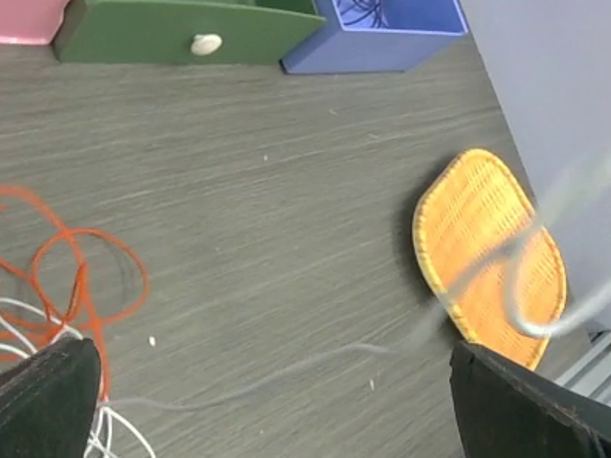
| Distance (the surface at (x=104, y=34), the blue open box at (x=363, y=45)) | 21 cm. |
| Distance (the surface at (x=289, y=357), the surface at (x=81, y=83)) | 23 cm. |
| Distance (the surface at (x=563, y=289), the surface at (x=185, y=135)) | 44 cm. |
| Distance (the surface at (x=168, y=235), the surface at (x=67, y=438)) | 28 cm. |
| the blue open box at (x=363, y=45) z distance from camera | 50 cm. |
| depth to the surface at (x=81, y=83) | 39 cm. |
